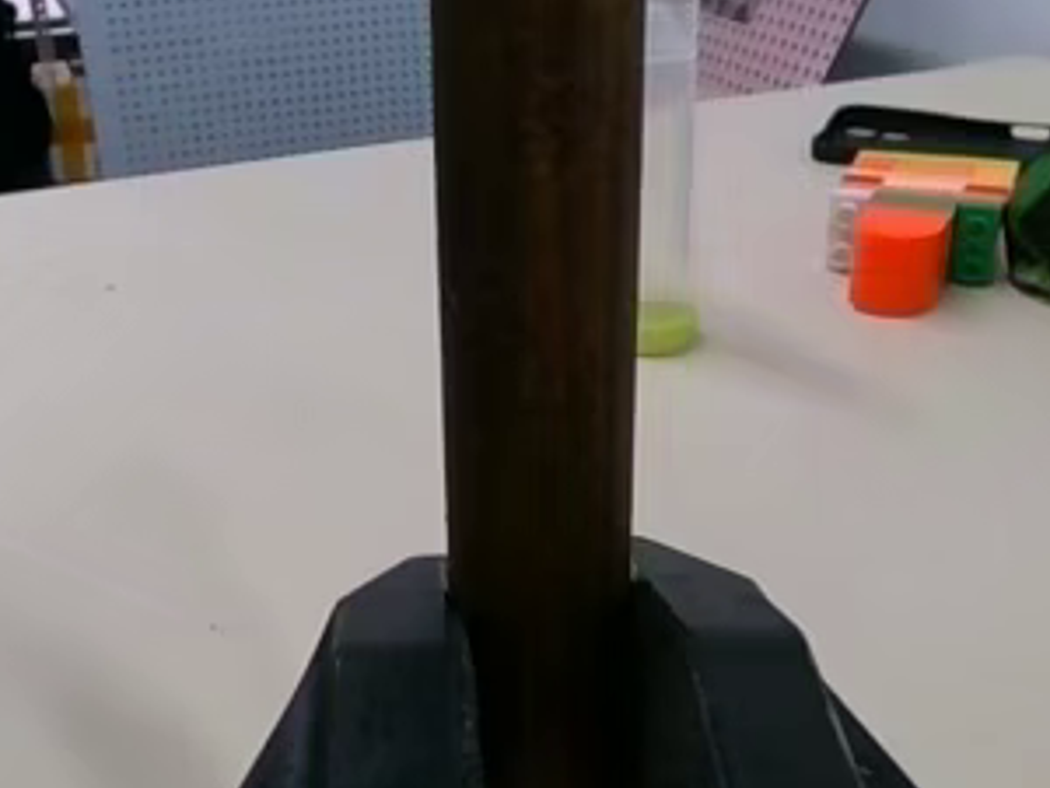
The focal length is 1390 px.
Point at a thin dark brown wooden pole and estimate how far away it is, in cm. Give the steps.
Location: (537, 155)
Edge pixels: (446, 469), (631, 469)
Size in the image = 631 - 446 = 185 px
Physical size ≈ 1.1 cm
Depth = focal length × physical size / size in the image = 1390 × 1.1 / 185 = 8.3 cm
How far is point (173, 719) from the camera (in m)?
0.31
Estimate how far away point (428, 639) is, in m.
0.08
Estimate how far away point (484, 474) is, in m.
0.08
